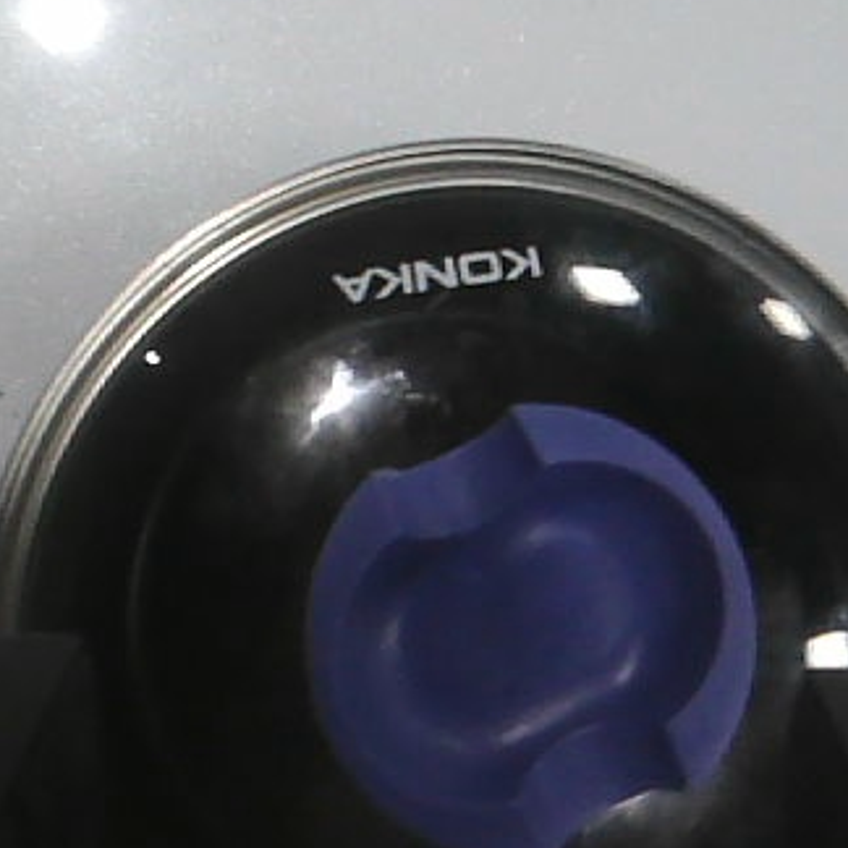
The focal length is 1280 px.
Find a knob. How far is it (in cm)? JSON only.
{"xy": [530, 632], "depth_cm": 17.7}
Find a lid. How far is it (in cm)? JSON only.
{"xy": [464, 294], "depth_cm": 21.7}
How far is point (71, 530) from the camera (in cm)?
21.5
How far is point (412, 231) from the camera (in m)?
0.220
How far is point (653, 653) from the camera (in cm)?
17.7
